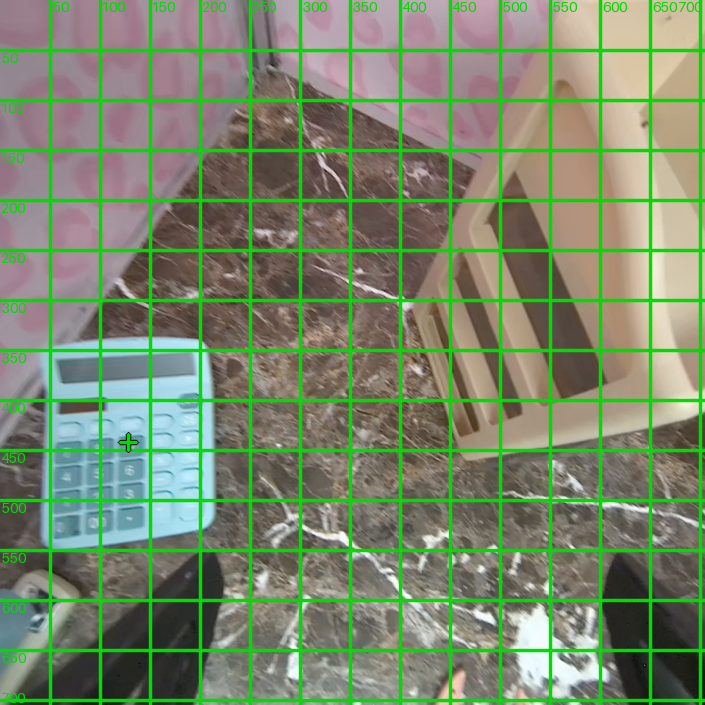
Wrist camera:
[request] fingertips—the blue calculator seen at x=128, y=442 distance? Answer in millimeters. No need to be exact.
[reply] 309 mm
